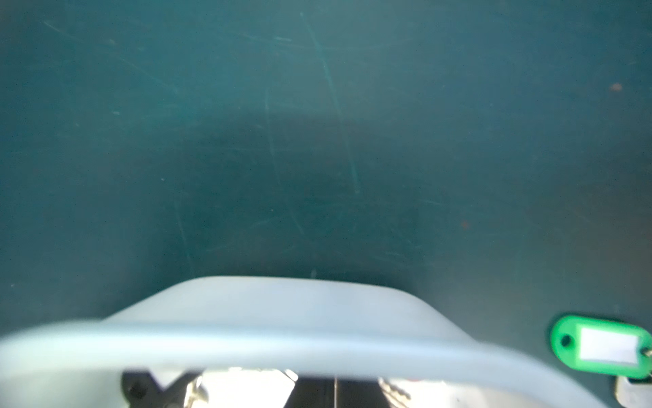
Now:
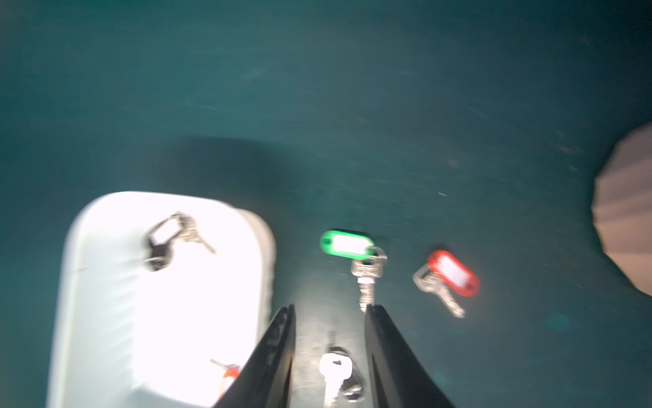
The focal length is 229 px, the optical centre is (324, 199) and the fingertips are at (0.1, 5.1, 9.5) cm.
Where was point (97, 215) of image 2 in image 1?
out of view
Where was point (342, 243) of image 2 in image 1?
[596, 345]
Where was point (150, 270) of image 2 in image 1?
out of view
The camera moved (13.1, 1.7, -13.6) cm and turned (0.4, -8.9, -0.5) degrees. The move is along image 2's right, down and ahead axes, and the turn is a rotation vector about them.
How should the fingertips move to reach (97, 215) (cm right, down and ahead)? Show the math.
In image 1: out of view, so can't triangulate
Depth ~ 19.1 cm
Right of the camera = (x - centre x) * depth / focal length = (97 - 324) * 19.1 / 229 = -18.9 cm
Down from the camera = (y - centre y) * depth / focal length = (215 - 199) * 19.1 / 229 = 1.3 cm
Offset = (right, down, depth) - fingertips = (-18.9, 1.3, 19.1) - (0.1, 5.1, 9.5) = (-19.0, -3.8, 9.6) cm
Between the fingers? no
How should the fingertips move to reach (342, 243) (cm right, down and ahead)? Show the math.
In image 1: (596, 345)
Lens distortion: small
Without the rotation = (596, 345) rotated by (-0.4, 8.9, 0.5) degrees = (702, 386)
Disparity in x = 702 - 342 = 360 px
Pixels from centre = 702 - 324 = 378 px
Depth = (focal length * move right - pixels from centre * move ahead) / disparity = (229 * 13.1 - 378 * (-13.6)) / 360 = (2999.9 - (-5140.8)) / 360 = 8140.7 / 360 = 22.6 cm
Right of the camera ~ 1.8 cm
Down from the camera ~ 4.1 cm
Offset = (right, down, depth) - fingertips = (1.8, 4.1, 22.6) - (0.1, 5.1, 9.5) = (1.7, -1.0, 13.1) cm
Between the fingers? no
